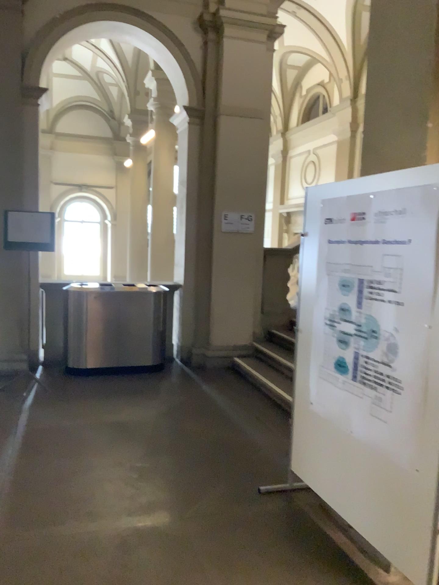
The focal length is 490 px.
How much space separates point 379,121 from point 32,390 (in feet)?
12.9

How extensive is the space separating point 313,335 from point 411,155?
116 centimetres

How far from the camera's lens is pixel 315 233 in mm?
2852

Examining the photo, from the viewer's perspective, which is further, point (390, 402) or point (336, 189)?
point (336, 189)

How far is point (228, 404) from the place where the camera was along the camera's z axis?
4.72m

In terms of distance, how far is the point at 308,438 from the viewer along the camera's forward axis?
9.86 ft

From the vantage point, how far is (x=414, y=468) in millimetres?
2107

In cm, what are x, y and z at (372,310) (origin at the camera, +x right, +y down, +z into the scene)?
(74, 10, 238)

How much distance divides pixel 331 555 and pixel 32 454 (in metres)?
2.17

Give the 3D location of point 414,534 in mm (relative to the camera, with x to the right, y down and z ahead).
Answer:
(831, 1049, 2107)

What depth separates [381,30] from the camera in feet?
8.61

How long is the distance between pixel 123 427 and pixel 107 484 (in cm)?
94

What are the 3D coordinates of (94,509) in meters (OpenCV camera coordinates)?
(-0.73, 1.27, 2.84)

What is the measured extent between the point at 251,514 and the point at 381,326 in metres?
1.38

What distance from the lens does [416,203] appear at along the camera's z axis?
2.10 meters

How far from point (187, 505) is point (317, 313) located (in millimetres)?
1380

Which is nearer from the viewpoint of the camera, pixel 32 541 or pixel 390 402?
pixel 390 402

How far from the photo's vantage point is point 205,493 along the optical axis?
306 cm

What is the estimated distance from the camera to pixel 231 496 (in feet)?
9.99

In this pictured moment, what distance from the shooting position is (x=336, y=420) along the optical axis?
2.69m
